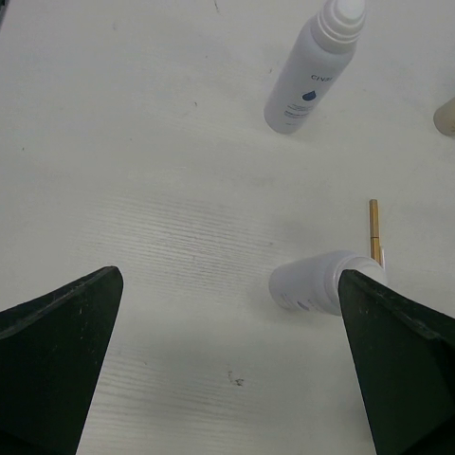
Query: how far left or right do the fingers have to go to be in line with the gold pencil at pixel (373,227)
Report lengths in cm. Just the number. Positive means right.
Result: 13.7
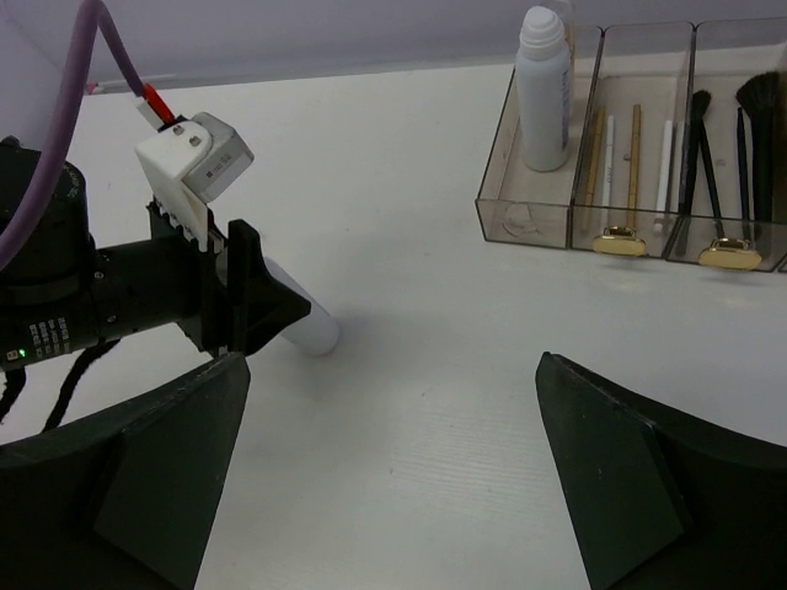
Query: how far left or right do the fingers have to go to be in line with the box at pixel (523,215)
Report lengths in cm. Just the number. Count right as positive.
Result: 11.4
